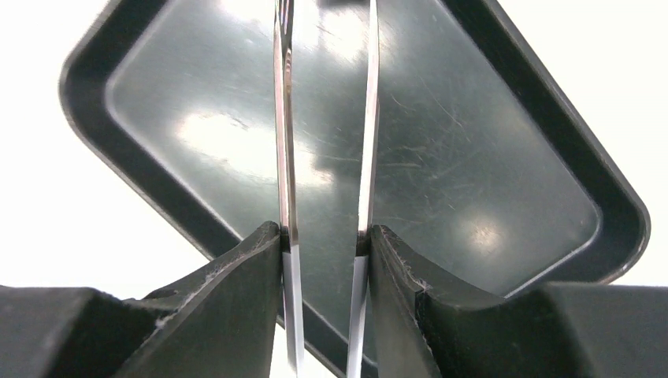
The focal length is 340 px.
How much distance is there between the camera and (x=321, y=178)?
0.24 meters

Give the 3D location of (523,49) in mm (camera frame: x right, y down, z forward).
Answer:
(107, -77, 188)

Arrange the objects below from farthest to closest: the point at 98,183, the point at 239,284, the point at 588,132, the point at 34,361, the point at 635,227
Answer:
the point at 98,183 > the point at 635,227 > the point at 588,132 > the point at 239,284 > the point at 34,361

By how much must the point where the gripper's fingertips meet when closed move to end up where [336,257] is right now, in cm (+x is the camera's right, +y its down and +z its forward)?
(0.7, 3.4, 11.4)

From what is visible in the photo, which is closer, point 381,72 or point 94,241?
point 381,72

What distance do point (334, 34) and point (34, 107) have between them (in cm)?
22.2

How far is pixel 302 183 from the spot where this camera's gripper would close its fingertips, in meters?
0.10

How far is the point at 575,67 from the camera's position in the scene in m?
0.21

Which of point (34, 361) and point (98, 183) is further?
point (98, 183)

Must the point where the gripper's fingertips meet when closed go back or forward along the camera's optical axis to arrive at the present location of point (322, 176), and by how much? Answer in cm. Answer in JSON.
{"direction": "forward", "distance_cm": 9.4}

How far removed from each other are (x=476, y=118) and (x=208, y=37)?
0.18 metres

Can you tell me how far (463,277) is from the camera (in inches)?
10.26

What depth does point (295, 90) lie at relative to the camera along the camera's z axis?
0.23m

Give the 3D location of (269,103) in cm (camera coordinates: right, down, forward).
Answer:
(-4.2, -5.7, 23.1)

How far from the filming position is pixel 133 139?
24.3 cm

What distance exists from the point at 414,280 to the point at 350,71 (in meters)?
0.17

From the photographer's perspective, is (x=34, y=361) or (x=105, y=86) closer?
(x=34, y=361)

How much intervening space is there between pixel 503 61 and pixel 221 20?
17.7 cm

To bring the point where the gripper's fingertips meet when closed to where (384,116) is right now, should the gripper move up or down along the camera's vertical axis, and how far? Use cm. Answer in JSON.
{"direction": "up", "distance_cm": 6.6}

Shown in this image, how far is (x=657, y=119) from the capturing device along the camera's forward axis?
0.712 feet

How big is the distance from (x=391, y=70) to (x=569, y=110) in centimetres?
10.6

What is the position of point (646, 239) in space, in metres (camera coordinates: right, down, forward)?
(0.203, 0.033, 0.218)

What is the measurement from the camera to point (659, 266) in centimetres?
24.8

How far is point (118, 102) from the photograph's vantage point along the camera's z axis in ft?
0.78

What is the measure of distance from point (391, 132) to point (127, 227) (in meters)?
0.22

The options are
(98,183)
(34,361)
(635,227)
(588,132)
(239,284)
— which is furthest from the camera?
(98,183)

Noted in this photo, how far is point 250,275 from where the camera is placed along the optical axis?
0.09 m
